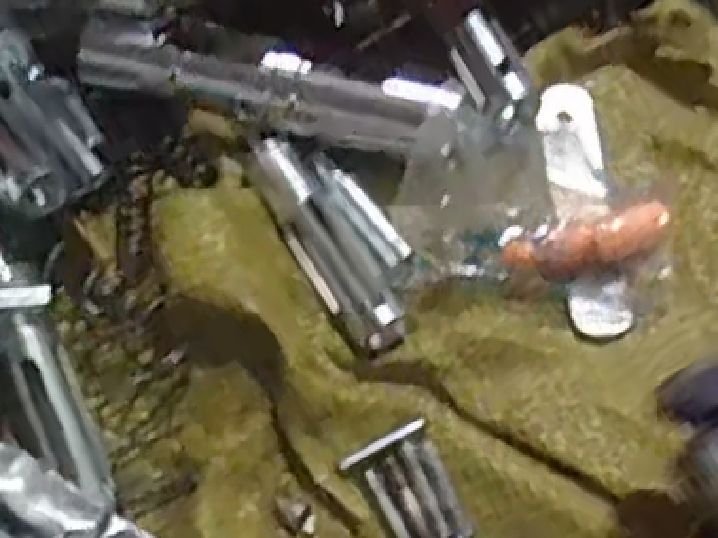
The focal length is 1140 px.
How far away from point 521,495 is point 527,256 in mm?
69

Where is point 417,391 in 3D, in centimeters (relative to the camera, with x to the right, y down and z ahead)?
(1.7, 3.6, 33.2)

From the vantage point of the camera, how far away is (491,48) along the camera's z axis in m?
0.362

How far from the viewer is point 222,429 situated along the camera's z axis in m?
0.329

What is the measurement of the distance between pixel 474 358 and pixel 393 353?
24mm

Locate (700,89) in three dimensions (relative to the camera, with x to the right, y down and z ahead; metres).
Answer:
(0.110, -0.058, 0.374)

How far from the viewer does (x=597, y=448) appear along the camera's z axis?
1.054ft

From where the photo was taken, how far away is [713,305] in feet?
1.125

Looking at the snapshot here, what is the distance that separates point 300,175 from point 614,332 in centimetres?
10.8

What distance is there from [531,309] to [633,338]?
0.104 feet

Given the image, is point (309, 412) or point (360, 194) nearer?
point (309, 412)

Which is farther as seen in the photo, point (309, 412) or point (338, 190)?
point (338, 190)

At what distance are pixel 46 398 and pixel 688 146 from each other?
213mm

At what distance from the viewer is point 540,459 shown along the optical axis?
1.058 ft

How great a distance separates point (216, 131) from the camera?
374 millimetres

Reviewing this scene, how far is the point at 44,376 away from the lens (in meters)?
0.323

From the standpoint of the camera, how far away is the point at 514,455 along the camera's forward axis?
324 millimetres

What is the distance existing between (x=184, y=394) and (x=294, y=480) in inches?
1.71

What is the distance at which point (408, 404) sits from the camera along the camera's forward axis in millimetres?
331

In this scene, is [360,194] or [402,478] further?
[360,194]

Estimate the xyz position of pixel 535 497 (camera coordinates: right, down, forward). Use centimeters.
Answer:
(4.9, 6.4, 32.0)
